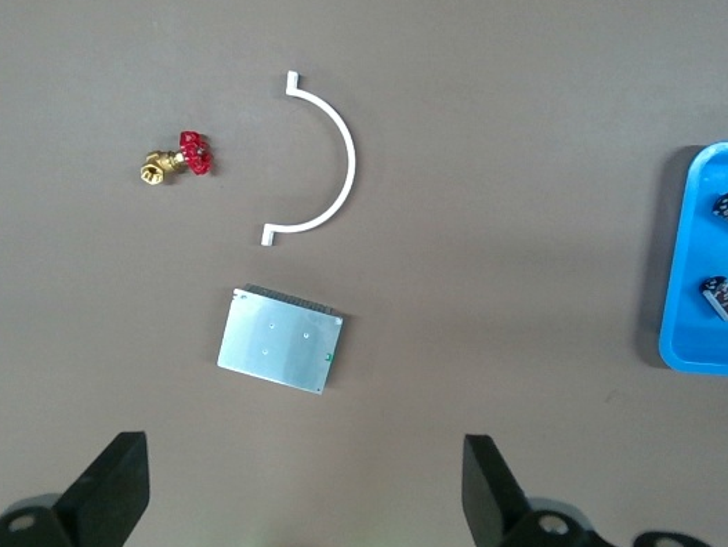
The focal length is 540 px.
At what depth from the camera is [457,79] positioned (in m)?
0.602

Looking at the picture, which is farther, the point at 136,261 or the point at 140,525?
the point at 140,525

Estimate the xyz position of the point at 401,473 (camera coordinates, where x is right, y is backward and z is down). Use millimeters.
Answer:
(47, -696, 257)

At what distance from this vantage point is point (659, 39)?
595mm

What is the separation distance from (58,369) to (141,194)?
0.841 feet

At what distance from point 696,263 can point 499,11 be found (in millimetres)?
370

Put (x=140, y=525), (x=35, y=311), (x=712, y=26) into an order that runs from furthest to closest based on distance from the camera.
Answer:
(x=140, y=525) > (x=35, y=311) > (x=712, y=26)

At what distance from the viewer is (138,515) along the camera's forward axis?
145 millimetres

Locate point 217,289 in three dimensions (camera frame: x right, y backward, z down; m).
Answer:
(-0.180, -0.649, 0.019)

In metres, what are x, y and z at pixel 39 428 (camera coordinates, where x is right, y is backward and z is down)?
(-0.428, -0.686, 0.205)

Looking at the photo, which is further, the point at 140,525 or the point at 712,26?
the point at 140,525

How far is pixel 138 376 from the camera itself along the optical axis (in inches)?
26.43

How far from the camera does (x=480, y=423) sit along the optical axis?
0.683 metres

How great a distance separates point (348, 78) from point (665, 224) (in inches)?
15.90

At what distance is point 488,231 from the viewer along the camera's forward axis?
0.636 metres

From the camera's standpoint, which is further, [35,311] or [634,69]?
[35,311]

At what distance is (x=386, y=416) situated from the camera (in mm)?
681

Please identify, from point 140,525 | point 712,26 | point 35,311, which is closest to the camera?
point 712,26

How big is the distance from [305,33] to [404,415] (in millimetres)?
471

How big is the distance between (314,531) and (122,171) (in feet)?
1.712

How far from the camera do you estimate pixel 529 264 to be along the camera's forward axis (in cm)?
64.3

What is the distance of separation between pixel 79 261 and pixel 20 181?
11.9 centimetres

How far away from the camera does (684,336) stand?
0.657m
